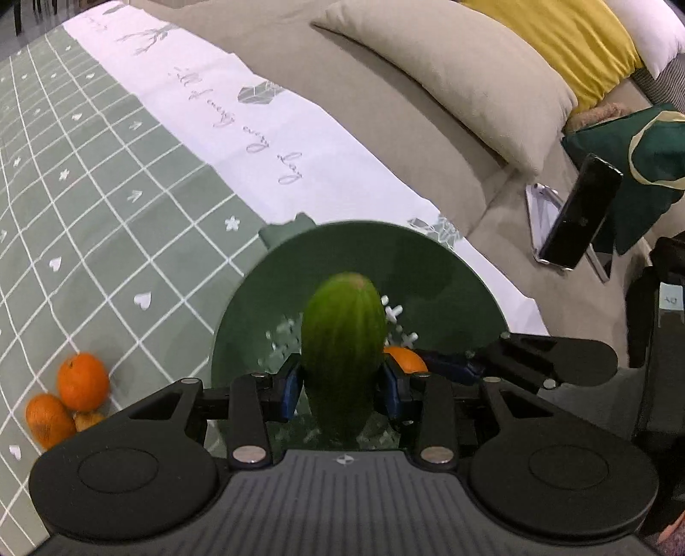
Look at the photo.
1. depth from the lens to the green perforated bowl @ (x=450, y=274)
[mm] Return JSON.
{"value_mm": 220}
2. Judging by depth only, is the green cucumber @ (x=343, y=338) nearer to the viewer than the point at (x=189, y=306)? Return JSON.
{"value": true}
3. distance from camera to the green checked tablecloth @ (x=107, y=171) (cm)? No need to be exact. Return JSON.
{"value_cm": 24}
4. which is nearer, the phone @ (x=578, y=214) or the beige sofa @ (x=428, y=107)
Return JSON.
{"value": "phone"}
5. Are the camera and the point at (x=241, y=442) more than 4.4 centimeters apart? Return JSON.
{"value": true}
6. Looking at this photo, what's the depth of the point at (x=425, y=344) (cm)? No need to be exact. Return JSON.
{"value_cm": 26}
